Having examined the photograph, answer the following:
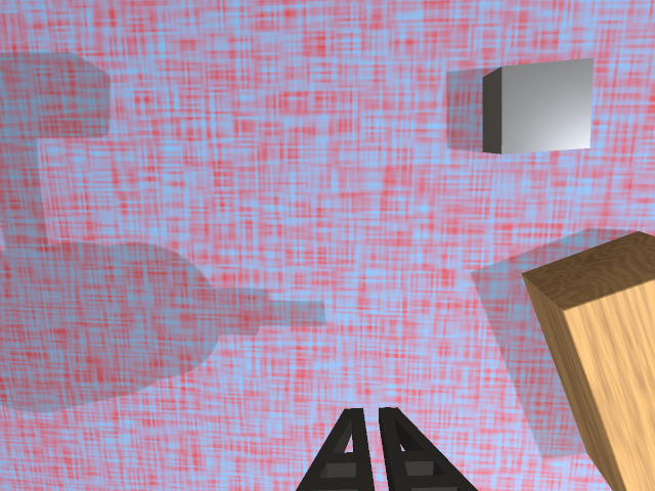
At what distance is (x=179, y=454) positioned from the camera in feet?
0.811

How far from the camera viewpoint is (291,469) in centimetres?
24.3

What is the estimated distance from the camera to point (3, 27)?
8.16 inches

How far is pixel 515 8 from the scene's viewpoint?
0.612 ft

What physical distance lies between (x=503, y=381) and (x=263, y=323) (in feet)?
0.384

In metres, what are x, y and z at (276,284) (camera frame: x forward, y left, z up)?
(0.221, 0.024, -0.019)

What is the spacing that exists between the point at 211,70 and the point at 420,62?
89 millimetres

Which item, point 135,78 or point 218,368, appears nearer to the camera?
point 135,78

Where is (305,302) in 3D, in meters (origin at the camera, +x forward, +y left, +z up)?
(0.222, 0.010, -0.027)

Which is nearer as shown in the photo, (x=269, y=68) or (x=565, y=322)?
(x=565, y=322)

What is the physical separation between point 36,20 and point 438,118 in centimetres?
18.0

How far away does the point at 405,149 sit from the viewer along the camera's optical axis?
20.2 cm

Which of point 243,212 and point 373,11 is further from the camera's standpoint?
point 243,212

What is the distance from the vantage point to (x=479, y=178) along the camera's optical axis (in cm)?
20.2

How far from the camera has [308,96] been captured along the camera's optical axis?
0.661 ft

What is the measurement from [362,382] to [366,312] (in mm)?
36

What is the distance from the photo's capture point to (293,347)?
0.747 feet
